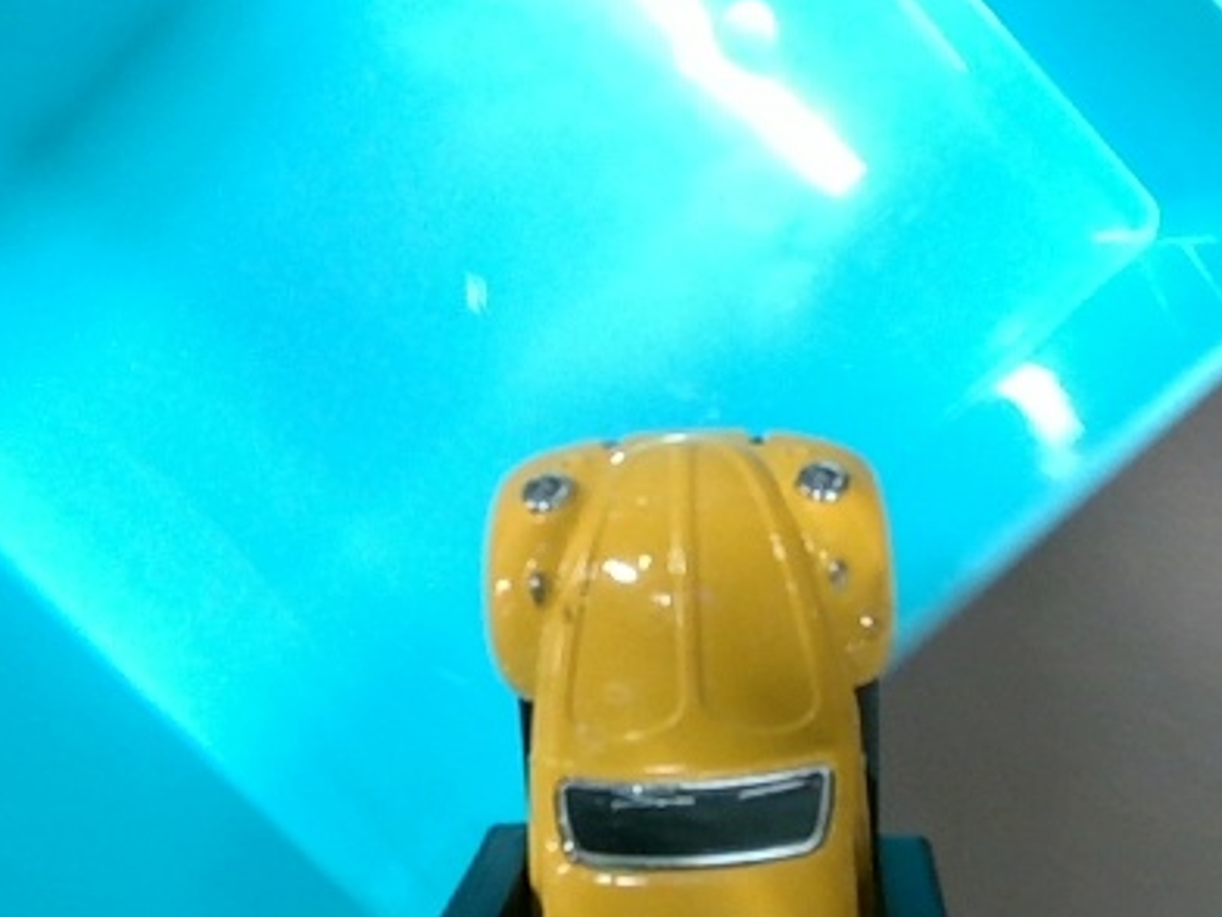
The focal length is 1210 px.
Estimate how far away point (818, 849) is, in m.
0.132
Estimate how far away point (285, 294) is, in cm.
32.8
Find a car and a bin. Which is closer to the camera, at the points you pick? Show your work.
Car: at (690, 803), depth ≈ 13.1 cm
Bin: at (148, 285), depth ≈ 32.9 cm
Depths: 13.1 < 32.9
Closer: car
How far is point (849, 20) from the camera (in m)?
0.312
